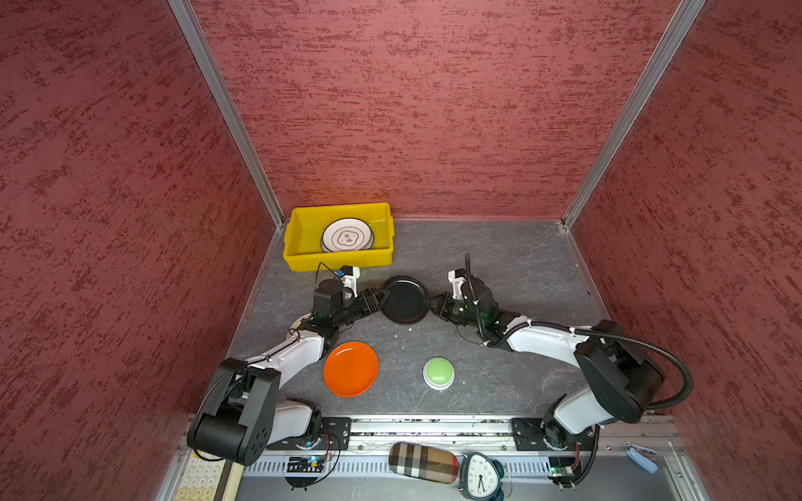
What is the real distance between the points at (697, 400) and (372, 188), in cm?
111.0
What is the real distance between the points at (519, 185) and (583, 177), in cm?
23.3
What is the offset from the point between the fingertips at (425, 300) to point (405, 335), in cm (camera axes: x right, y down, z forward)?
-5.6, 11.6, 5.7
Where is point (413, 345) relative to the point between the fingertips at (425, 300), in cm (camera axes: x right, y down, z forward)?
-3.4, 13.9, 3.3
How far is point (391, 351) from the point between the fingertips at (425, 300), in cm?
18.4
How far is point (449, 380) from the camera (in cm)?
81.9
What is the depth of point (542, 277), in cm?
108.2
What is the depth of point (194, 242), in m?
0.78
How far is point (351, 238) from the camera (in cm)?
112.6
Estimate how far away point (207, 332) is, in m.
0.84
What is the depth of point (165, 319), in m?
0.69
